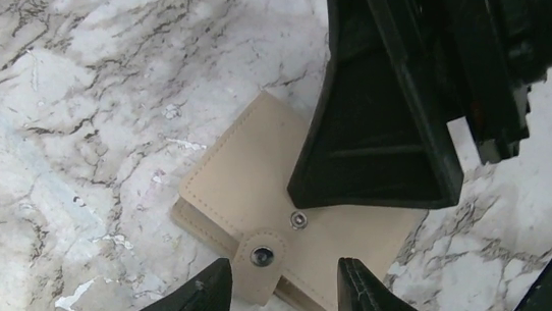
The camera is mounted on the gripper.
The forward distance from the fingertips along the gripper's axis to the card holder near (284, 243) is 3.9cm.
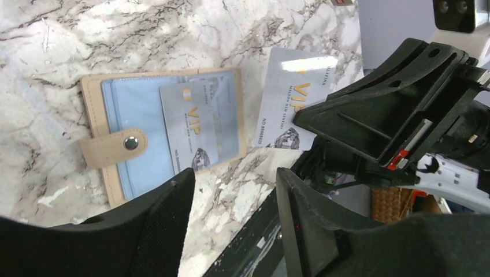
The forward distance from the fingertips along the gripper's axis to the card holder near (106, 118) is 5.1cm.
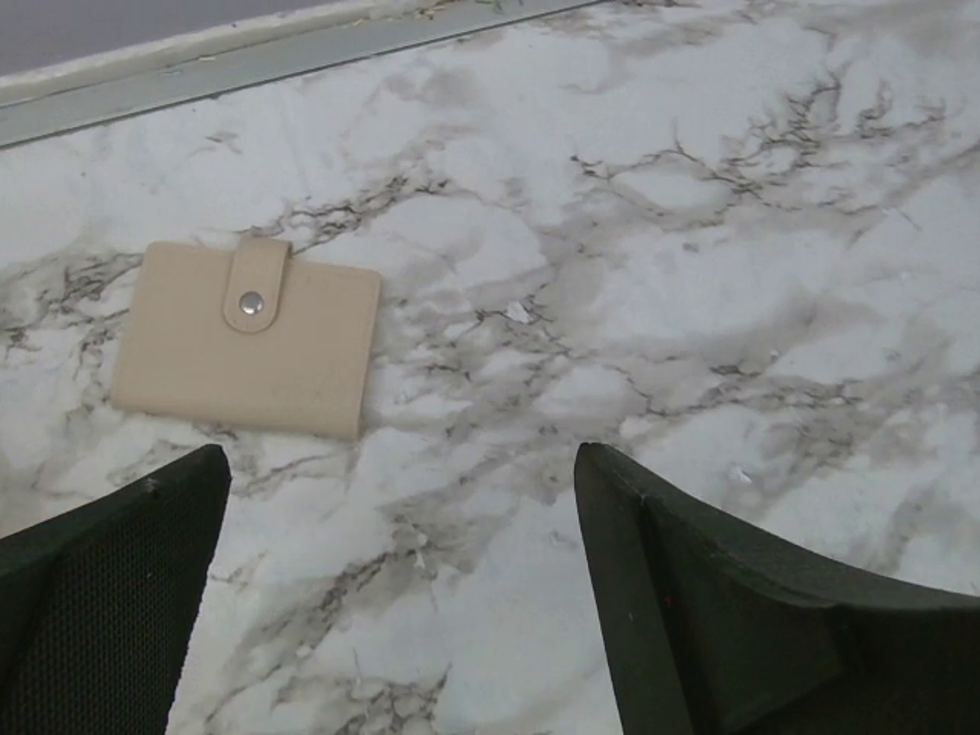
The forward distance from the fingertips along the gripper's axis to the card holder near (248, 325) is 11.6cm.
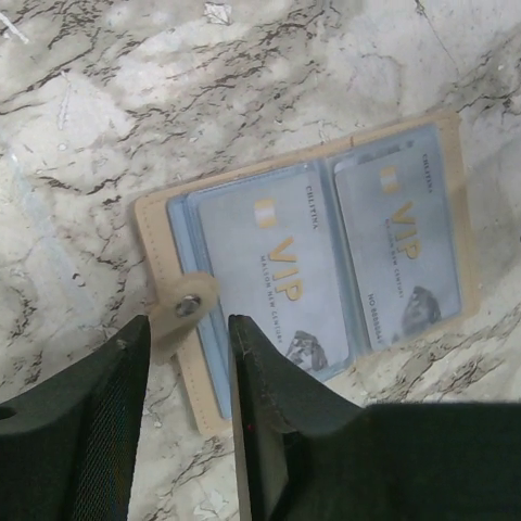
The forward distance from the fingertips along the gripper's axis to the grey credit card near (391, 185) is 8.6cm.
